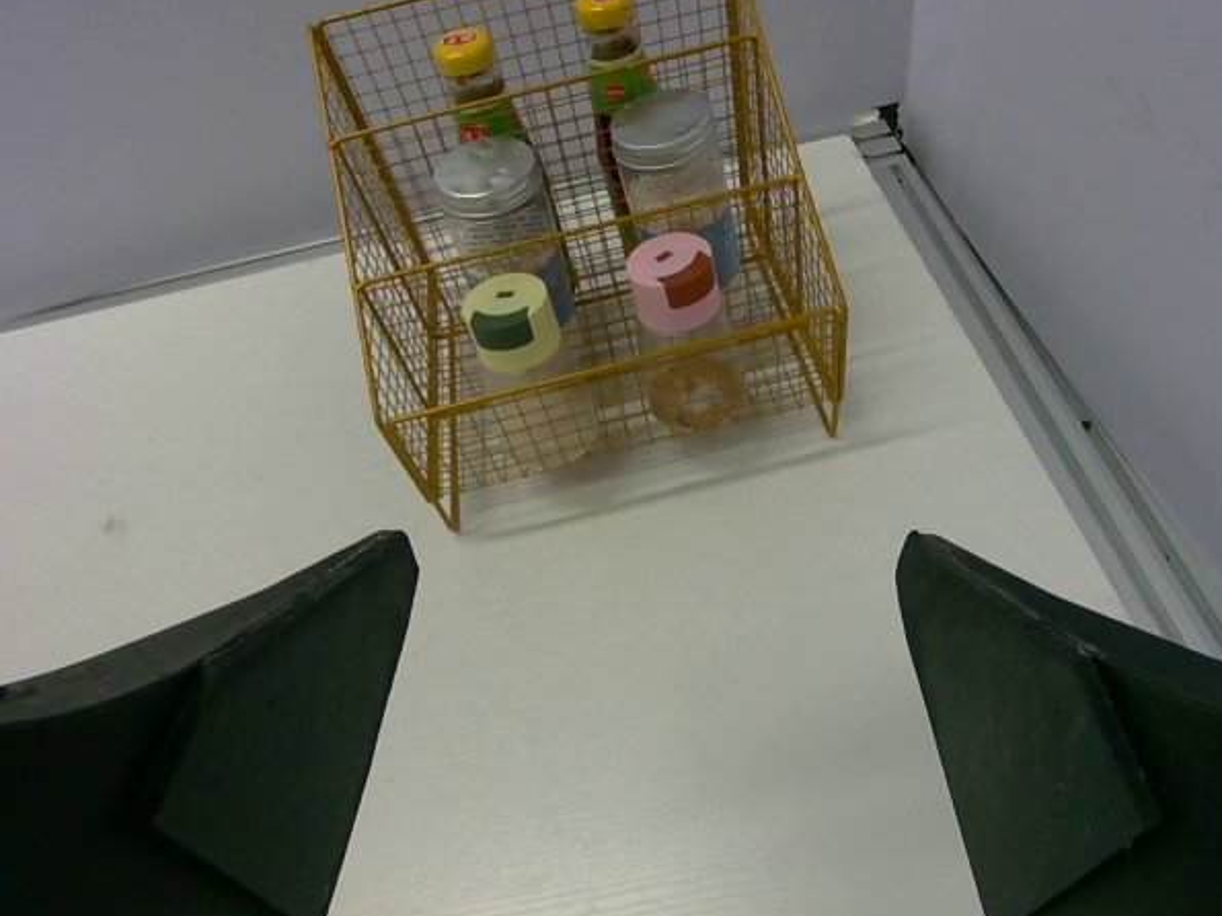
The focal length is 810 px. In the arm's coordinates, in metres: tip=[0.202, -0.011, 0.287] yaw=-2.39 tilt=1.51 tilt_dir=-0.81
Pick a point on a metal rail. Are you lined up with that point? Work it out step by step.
Metal rail: pixel (1048, 417)
Where the gripper would land if lowered vertically: (752, 851)
Offset right in the image ≈ 0.206 m
Offset up in the image ≈ 0.250 m
Image right, in the arm's axes = (cos(yaw), sin(yaw)) = (cos(-2.39), sin(-2.39)) = (-0.731, -0.683)
Image up, in the arm's axes = (-sin(yaw), cos(yaw)) = (0.683, -0.731)
Move = offset right × image right + offset up × image up = 0.206 × (-0.731, -0.683) + 0.250 × (0.683, -0.731) = (0.020, -0.323) m
Goal = tip + move = (0.202, -0.011) + (0.020, -0.323) = (0.222, -0.334) m
Distance to move = √(0.020² + (-0.323)²) = 0.324 m
Lined up (within 0.02 m)? 0.324 ≥ 0.02, so no
